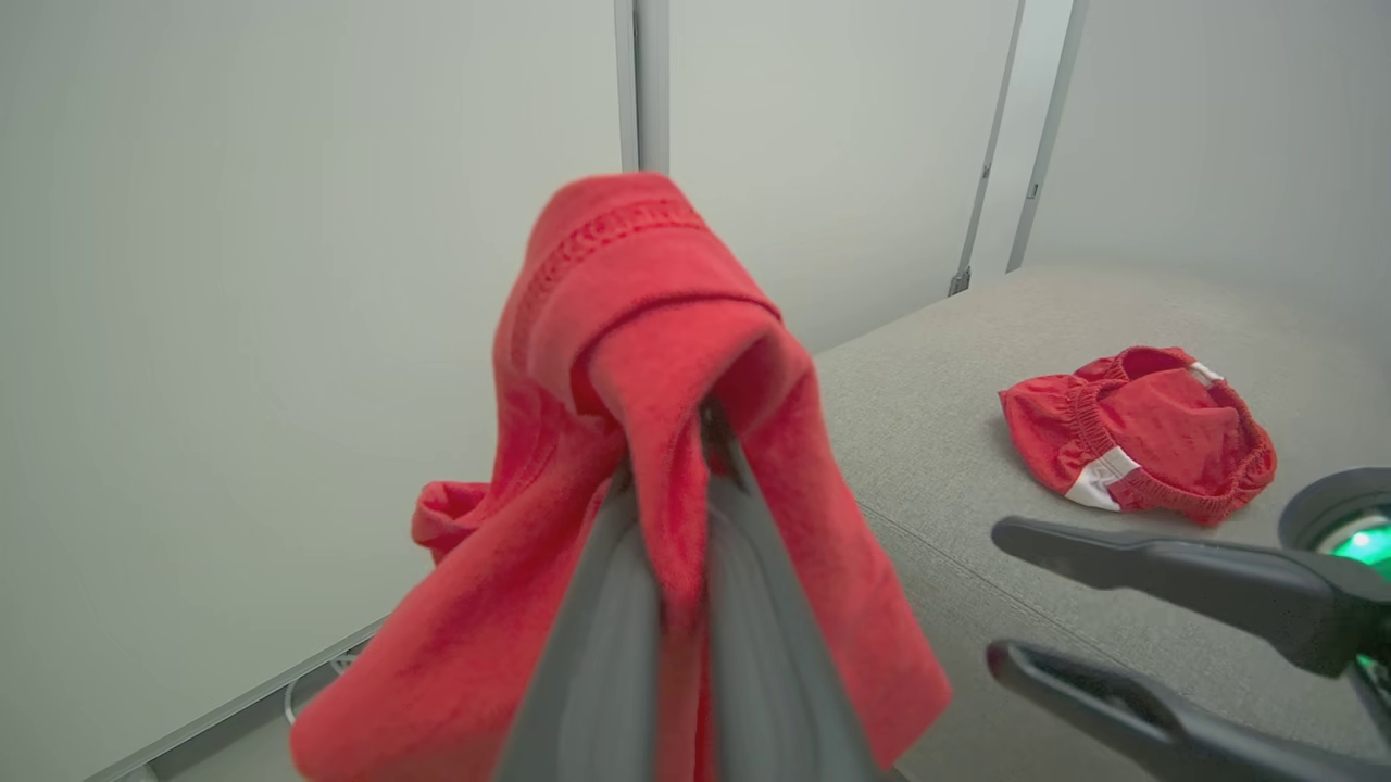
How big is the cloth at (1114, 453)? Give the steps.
Actual size ≈ 16.6 cm
Endpoints: (1038, 478), (1249, 412)
Apparent size = sqrt((1249 - 1038)^2 + (478 - 412)^2) = 221 px
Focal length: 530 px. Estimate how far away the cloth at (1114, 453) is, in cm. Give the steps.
Distance = focal length * actual size / apparent size = 530 * 16.6 / 221 = 39.8 cm
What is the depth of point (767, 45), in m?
0.744
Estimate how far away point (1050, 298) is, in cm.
82.6
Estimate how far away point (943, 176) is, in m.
1.240
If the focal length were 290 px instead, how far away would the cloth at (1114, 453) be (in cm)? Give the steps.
Distance = focal length * actual size / apparent size = 290 * 16.6 / 221 = 21.8 cm
